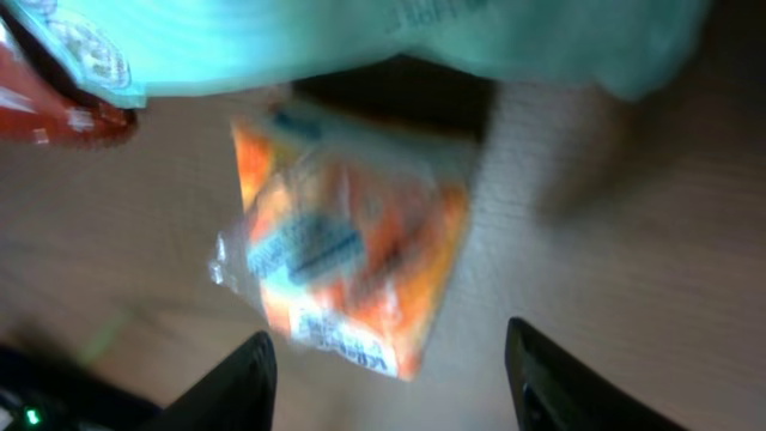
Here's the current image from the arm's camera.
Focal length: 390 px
The horizontal direction the red snack wrapper at (52, 114) must move in the image to reach the packet at (336, 256) is right.
The vertical direction in the picture that takes the red snack wrapper at (52, 114) to the packet at (336, 256) is down.
